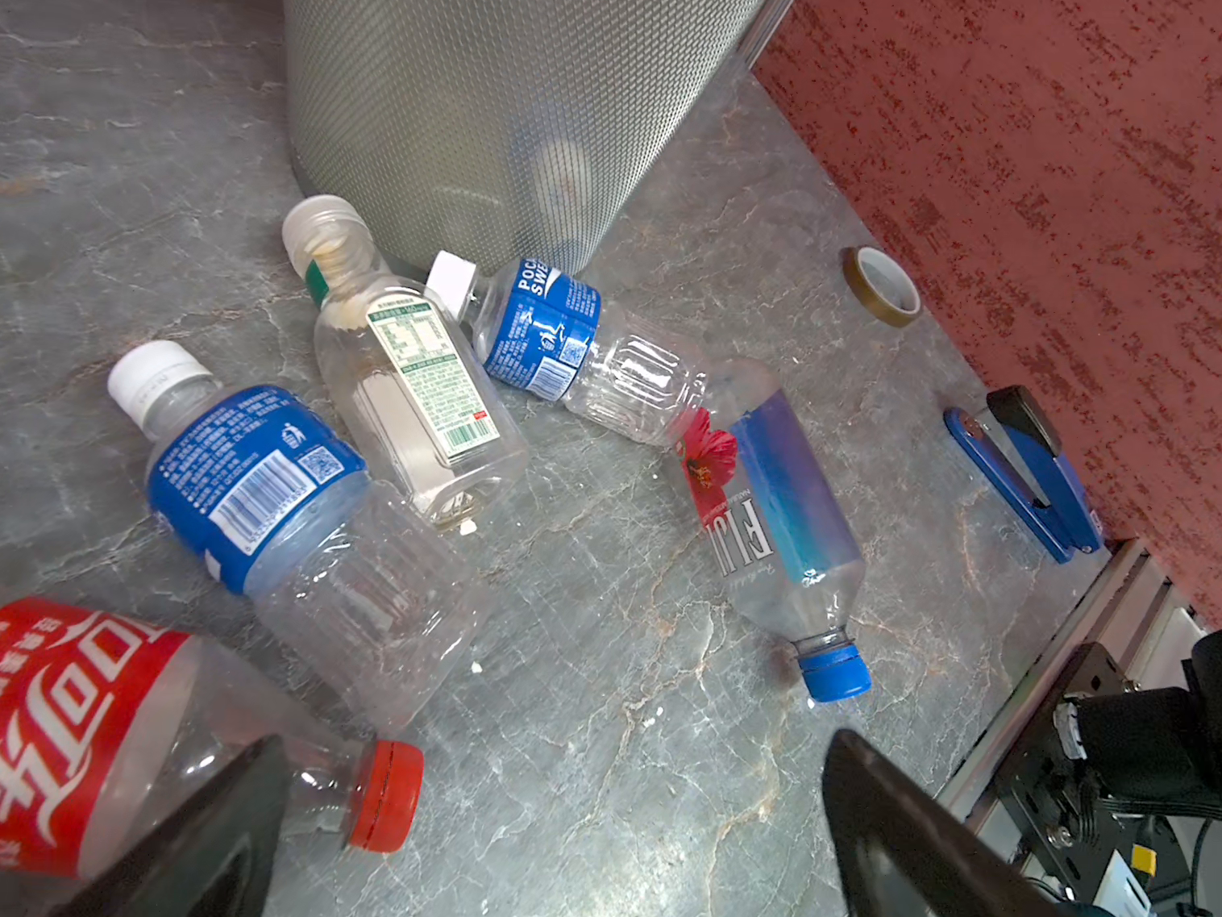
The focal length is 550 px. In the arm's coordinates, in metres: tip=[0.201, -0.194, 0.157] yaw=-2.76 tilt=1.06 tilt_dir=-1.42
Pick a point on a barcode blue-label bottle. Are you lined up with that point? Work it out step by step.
Barcode blue-label bottle: at (257, 459)
Where the gripper would land if lowered straight down: (425, 789)
Offset right in the picture ≈ -0.071 m
Offset up in the picture ≈ 0.090 m
Picture right, in the arm's axes = (cos(yaw), sin(yaw)) = (cos(-2.76), sin(-2.76)) = (-0.928, -0.372)
Picture up, in the arm's axes = (-sin(yaw), cos(yaw)) = (0.372, -0.928)
Move = offset right × picture right + offset up × picture up = -0.071 × (-0.928, -0.372) + 0.090 × (0.372, -0.928) = (0.099, -0.057) m
New position = tip + move = (0.201, -0.194) + (0.099, -0.057) = (0.300, -0.251) m
Length of the move = √(0.099² + (-0.057)²) = 0.114 m
Lined up (within 0.02 m)? 0.114 ≥ 0.02, so no
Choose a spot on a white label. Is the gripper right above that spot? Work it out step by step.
White label: at (402, 318)
Where the gripper would land if lowered straight down: (425, 789)
Offset right in the picture ≈ -0.032 m
Offset up in the picture ≈ 0.168 m
Picture right, in the arm's axes = (cos(yaw), sin(yaw)) = (cos(-2.76), sin(-2.76)) = (-0.928, -0.372)
Picture up, in the arm's axes = (-sin(yaw), cos(yaw)) = (0.372, -0.928)
Move = offset right × picture right + offset up × picture up = -0.032 × (-0.928, -0.372) + 0.168 × (0.372, -0.928) = (0.092, -0.144) m
New position = tip + move = (0.201, -0.194) + (0.092, -0.144) = (0.293, -0.338) m
Length of the move = √(0.092² + (-0.144)²) = 0.171 m
Lined up (within 0.02 m)? 0.171 ≥ 0.02, so no
